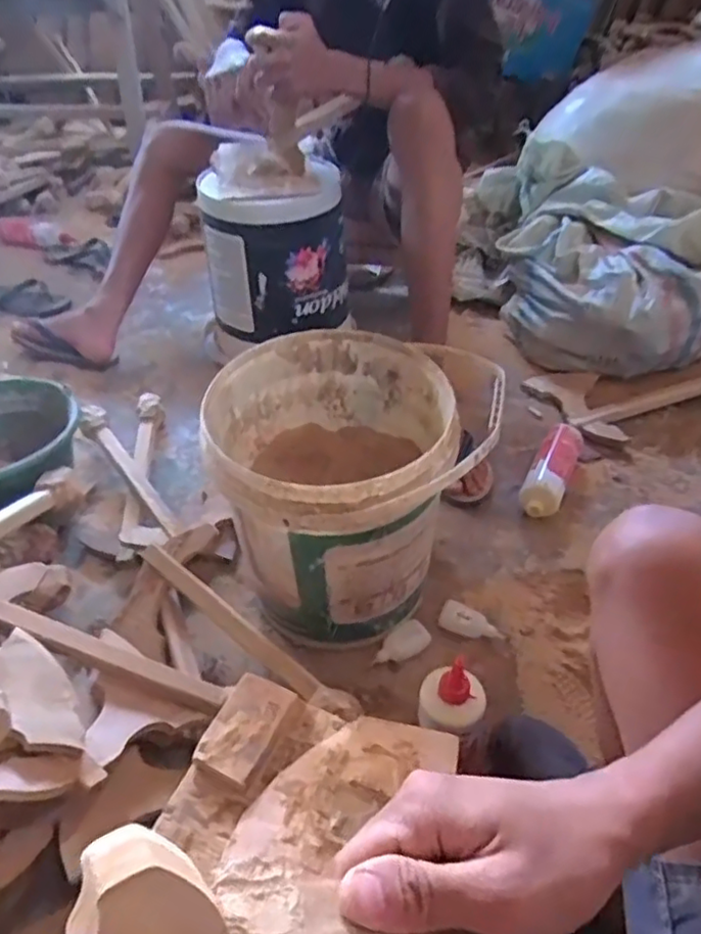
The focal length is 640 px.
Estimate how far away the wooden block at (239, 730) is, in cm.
60.4
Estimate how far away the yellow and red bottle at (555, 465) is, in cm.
110.3
